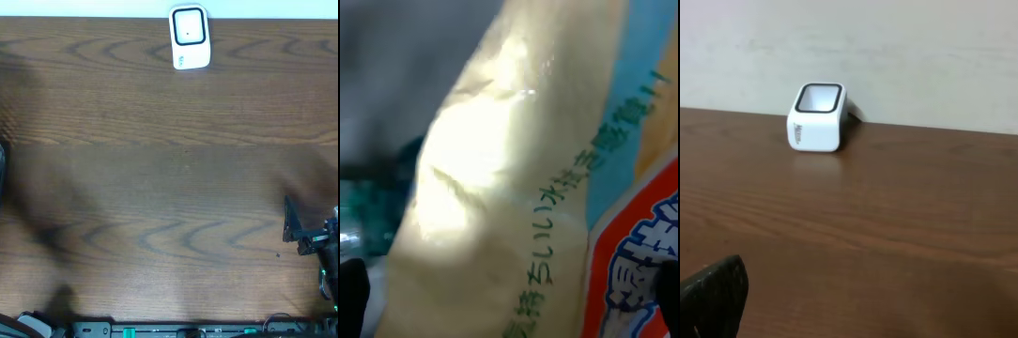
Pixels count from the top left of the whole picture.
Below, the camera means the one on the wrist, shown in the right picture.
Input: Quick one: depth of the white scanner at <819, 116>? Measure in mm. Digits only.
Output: 487
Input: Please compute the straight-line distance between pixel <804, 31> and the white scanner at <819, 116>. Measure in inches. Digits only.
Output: 7.5
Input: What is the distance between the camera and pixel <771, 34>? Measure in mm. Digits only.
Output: 590
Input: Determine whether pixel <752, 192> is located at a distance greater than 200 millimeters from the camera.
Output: yes
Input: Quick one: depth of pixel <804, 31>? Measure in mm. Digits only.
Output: 567
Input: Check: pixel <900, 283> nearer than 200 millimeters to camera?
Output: no
